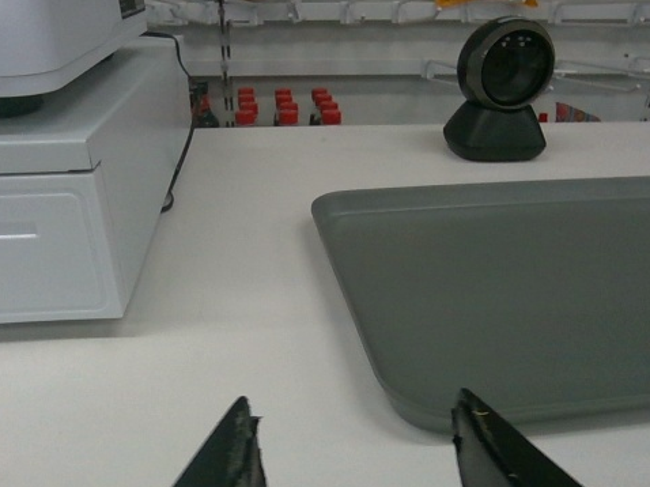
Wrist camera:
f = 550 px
### Should you shift left or right to be lined up with the white cash register box?
left

### How far does the hand have to reach forward to get level with the white cash register box (m)? Number only.
0.169

